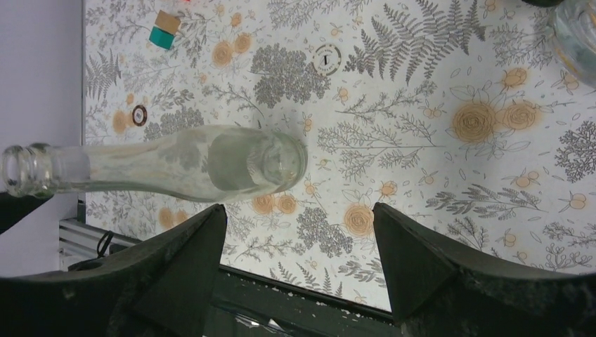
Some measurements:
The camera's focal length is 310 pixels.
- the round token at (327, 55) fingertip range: 29.8 cm
